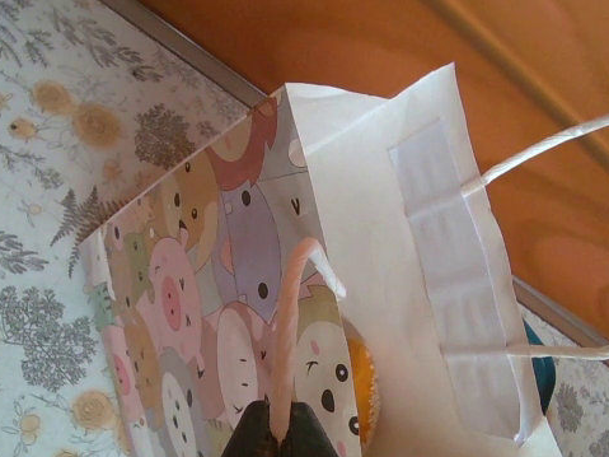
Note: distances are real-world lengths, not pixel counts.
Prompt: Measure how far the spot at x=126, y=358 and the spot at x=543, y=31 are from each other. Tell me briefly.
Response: I'd say 40.4 cm.

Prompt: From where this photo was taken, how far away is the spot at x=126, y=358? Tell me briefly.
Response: 32.1 cm, roughly.

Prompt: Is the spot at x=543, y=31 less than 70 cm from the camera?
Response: yep

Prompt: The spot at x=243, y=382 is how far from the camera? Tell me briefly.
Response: I'd say 19.1 cm.

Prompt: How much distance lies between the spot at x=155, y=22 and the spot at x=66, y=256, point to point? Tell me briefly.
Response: About 25.1 cm, straight-line.

